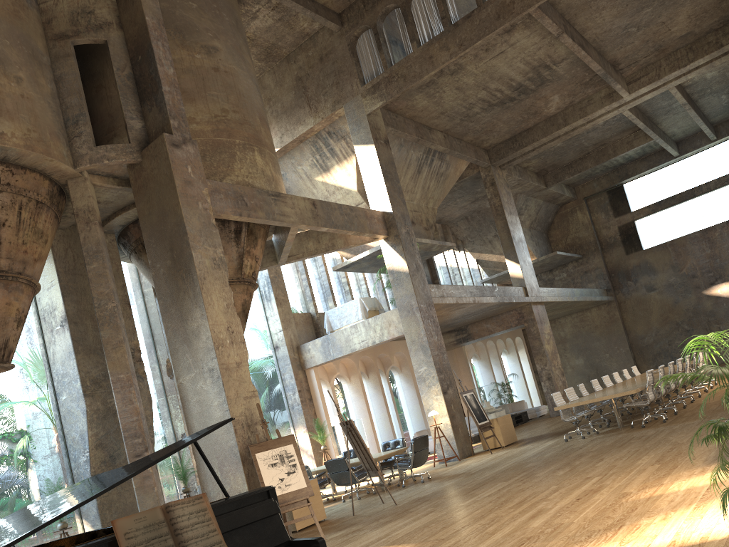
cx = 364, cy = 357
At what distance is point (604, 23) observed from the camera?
50.3 ft

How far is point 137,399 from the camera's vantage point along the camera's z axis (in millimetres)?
9651

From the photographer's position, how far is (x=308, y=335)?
18.9m

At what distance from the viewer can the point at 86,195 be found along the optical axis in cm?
994

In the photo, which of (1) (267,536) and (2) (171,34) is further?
(2) (171,34)

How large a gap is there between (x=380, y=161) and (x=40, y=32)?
7.91m

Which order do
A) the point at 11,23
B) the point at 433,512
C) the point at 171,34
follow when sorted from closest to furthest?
the point at 433,512, the point at 11,23, the point at 171,34

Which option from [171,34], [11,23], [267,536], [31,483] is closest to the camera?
[267,536]

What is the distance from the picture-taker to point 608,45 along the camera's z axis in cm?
1649

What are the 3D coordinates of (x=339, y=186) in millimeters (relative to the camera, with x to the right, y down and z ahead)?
(-705, -4910, 17952)

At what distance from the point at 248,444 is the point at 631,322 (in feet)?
77.0

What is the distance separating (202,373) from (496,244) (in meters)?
20.7

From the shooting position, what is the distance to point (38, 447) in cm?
4350

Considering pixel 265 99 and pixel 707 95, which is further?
pixel 707 95

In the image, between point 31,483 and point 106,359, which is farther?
point 31,483

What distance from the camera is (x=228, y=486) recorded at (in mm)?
9303

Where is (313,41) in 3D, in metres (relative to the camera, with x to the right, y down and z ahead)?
(-1.34, -8.30, 16.42)

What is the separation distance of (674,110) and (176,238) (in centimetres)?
2016

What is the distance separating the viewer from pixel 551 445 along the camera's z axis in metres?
12.9

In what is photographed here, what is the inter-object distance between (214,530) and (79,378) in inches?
393

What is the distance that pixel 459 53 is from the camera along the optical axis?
13930 mm

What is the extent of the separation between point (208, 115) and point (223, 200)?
6.29 ft

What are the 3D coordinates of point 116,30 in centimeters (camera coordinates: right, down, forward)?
(-405, -534, 1021)
